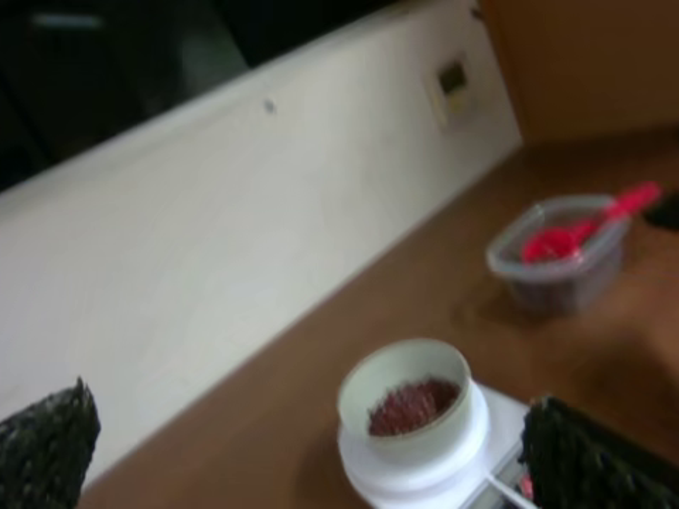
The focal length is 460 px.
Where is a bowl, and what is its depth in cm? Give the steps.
Pixel: (413, 359)
Opposite edges: (338, 402), (470, 402)
Apparent span = 470 - 338 = 132 px
True span ≈ 11.8 cm
Depth = focal length × true span / apparent span = 460 × 11.8 / 132 = 41.1 cm
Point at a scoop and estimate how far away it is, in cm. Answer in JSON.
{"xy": [555, 245], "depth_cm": 54.0}
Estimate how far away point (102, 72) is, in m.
0.615
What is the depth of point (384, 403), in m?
0.445
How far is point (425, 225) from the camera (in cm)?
91.8
